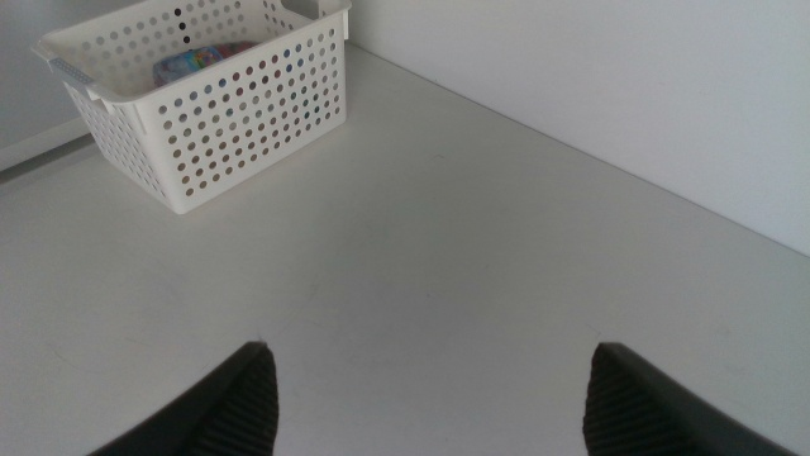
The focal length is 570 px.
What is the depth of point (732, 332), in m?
0.46
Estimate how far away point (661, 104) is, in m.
0.55
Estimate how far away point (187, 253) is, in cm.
55.0
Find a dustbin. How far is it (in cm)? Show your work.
Pixel: (217, 114)
Opposite edges: (76, 107), (346, 107)
Size in the image = 346 - 76 = 270 px
True size ≈ 28.0 cm
Distance = focal length × true size / size in the image = 570 × 28.0 / 270 = 59.1 cm
